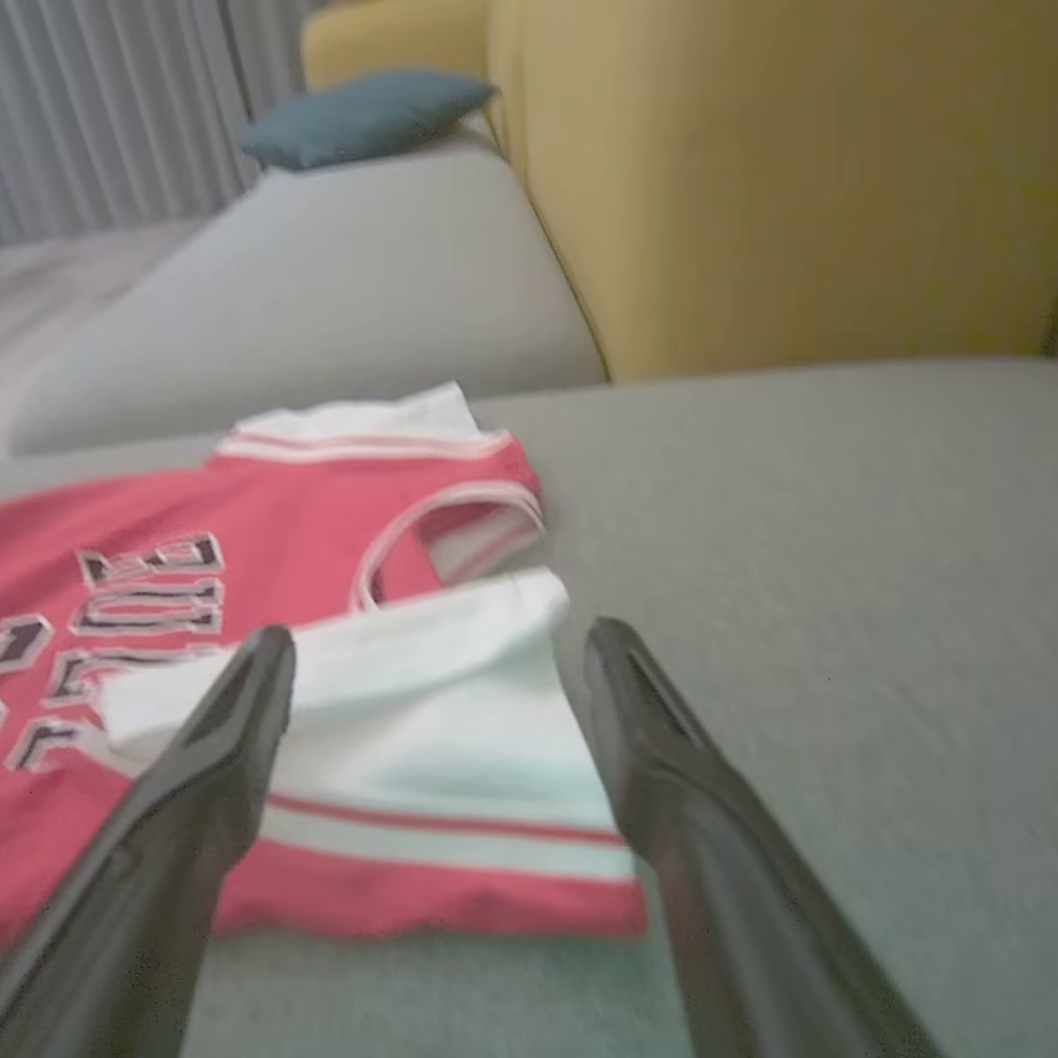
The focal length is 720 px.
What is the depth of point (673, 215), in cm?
50.0
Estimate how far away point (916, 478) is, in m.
0.314
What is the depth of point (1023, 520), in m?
0.282
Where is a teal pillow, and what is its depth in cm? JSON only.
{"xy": [353, 122], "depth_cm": 150.1}
